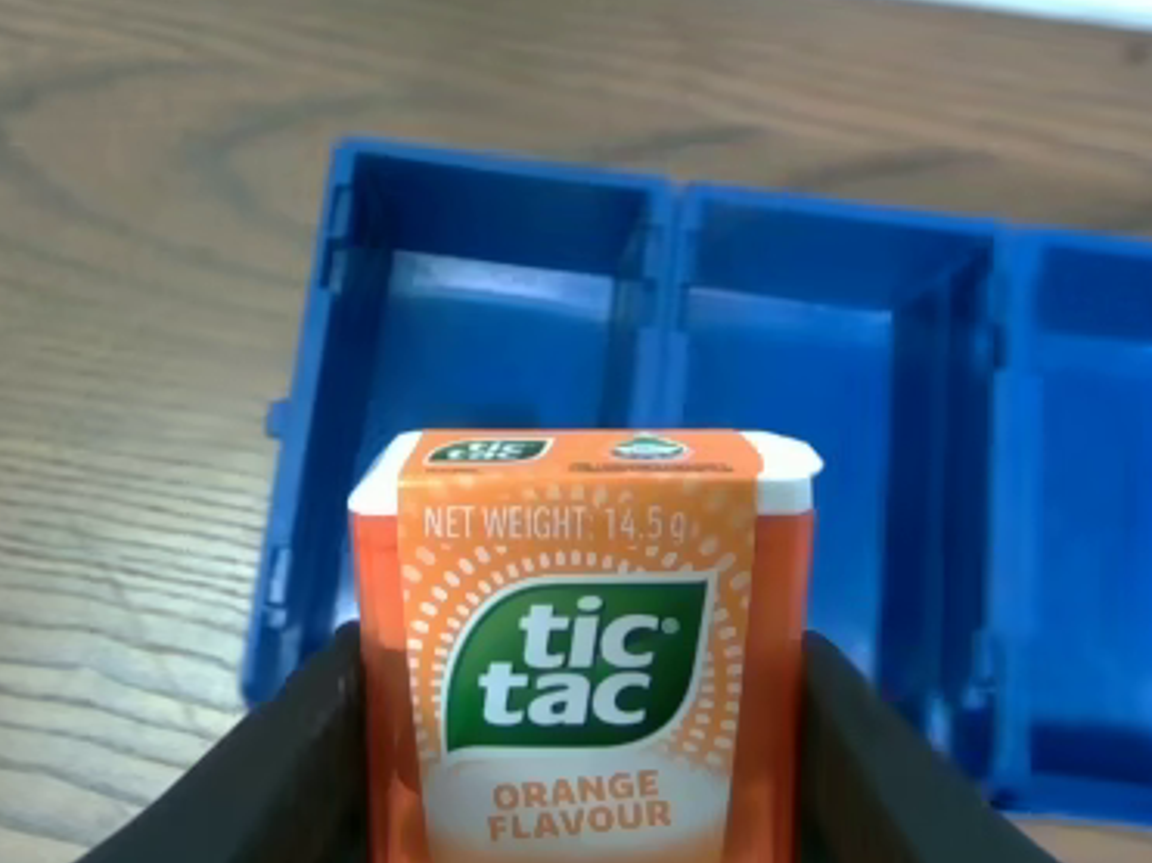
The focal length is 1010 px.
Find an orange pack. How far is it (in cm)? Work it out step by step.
Position in the image: (579, 560)
Edge pixels: (367, 653), (799, 653)
Size in pixels = 799 - 367 = 432 px
True size ≈ 3.4 cm
Depth = focal length * true size / size in pixels = 1010 * 3.4 / 432 = 7.9 cm
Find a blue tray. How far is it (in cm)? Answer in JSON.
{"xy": [1069, 395], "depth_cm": 36.4}
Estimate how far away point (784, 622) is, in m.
0.078
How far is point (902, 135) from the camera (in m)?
0.392
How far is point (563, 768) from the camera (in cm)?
7.8
